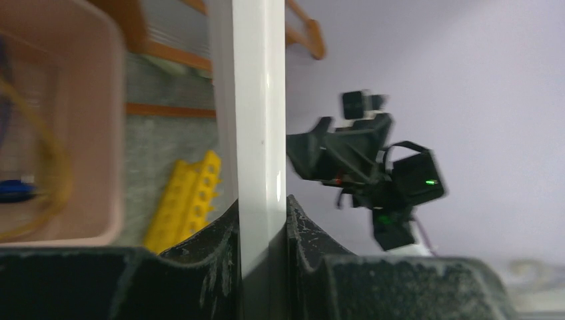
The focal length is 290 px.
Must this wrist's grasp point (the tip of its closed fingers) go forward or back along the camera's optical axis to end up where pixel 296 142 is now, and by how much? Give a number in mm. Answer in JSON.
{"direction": "forward", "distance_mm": 213}

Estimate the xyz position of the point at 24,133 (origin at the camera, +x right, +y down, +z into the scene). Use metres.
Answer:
(-0.335, -0.038, 0.371)

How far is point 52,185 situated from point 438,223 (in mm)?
864

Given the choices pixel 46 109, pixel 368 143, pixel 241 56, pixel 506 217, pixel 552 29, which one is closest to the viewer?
pixel 241 56

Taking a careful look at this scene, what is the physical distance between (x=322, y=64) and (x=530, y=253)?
2.448ft

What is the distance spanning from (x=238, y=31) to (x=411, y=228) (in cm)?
44.8

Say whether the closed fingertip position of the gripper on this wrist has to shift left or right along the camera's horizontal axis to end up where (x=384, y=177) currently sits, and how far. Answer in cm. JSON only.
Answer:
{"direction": "right", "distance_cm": 15.6}

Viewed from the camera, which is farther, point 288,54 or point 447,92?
point 288,54

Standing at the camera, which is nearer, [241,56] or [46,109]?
[241,56]

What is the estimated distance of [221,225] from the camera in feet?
0.32

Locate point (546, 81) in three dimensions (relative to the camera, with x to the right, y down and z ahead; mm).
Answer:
(618, -189, 666)

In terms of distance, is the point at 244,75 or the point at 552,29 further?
the point at 552,29

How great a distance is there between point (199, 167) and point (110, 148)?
0.721ft

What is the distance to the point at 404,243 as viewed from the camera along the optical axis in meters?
0.45

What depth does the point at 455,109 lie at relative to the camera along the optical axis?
28.96 inches

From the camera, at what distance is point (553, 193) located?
2.293 feet

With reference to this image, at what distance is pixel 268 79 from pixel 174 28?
17.31 inches

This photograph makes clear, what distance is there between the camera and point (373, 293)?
1.24 inches

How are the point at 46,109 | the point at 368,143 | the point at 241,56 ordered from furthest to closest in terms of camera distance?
the point at 46,109 > the point at 368,143 > the point at 241,56

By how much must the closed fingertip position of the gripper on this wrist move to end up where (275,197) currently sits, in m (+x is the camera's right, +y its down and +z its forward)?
(0.004, -0.005, -0.048)

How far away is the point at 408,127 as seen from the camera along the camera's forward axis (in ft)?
2.57

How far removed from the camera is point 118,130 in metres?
0.34

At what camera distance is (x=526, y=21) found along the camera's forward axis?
0.66 meters

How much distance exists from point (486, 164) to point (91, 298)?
89.3cm

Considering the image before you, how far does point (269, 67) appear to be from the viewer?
0.10 metres

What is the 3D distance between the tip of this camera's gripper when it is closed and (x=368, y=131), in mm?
229

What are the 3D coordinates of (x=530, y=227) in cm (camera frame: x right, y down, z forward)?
(63.6, 16.8, 72.8)
